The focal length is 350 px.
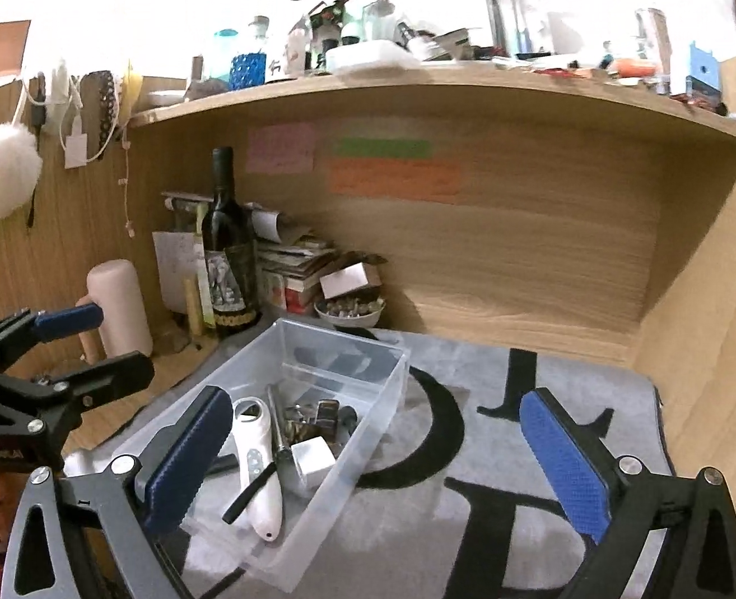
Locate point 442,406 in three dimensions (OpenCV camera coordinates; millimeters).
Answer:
(85, 123, 381)

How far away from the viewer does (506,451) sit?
310 millimetres

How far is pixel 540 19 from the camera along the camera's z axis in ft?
0.985

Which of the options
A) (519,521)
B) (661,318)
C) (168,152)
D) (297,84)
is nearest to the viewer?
(519,521)

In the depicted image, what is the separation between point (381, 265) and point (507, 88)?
14.42 inches

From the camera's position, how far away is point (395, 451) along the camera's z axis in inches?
12.59

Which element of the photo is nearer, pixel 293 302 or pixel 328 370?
pixel 328 370

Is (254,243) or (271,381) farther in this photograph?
(254,243)

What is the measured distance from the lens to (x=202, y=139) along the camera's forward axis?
55.3cm

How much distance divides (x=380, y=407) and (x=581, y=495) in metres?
0.247

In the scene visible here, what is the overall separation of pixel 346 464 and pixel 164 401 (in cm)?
26.6

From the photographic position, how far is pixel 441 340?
19.87 inches

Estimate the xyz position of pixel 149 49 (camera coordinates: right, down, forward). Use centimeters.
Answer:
(-43.5, -49.0, 44.4)

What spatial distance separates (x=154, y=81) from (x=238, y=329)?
436 millimetres

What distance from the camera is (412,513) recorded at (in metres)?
0.252

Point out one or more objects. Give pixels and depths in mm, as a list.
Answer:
- grey mat (440, 512): 252 mm

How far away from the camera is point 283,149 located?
548mm

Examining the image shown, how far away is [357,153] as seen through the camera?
50.7cm
